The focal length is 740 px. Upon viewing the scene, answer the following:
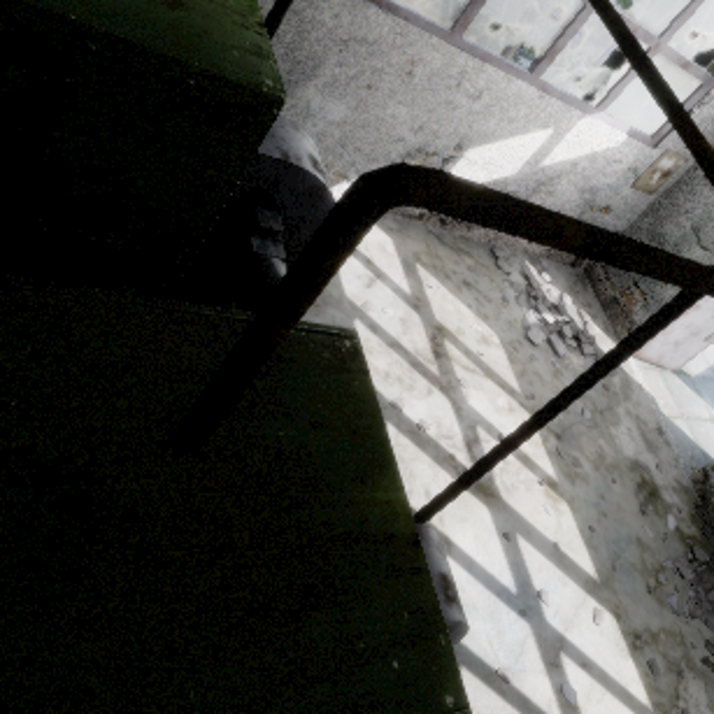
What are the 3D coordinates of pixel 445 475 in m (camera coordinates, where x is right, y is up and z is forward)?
(1.03, -1.29, 8.10)

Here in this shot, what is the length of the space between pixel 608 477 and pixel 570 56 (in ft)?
45.7

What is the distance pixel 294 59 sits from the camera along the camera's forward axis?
8.29 metres

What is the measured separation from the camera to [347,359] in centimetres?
391

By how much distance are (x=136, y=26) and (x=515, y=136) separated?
20.6 ft

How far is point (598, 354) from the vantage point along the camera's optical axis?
11.3m

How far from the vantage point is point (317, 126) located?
358 inches

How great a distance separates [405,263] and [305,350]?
6478 millimetres

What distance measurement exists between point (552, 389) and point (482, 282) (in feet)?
6.31

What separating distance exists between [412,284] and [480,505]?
126 inches

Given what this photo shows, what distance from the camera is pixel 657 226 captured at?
1155cm

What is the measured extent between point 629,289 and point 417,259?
4.06 m

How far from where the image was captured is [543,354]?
1053 centimetres

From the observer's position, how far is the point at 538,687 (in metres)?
7.03

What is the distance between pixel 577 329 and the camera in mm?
11326

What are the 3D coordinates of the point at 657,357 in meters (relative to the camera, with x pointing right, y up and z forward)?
(5.21, 0.01, 12.06)

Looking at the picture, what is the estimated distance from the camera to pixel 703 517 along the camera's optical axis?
1018 centimetres

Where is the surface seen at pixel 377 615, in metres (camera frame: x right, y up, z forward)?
(0.12, -1.05, 3.10)
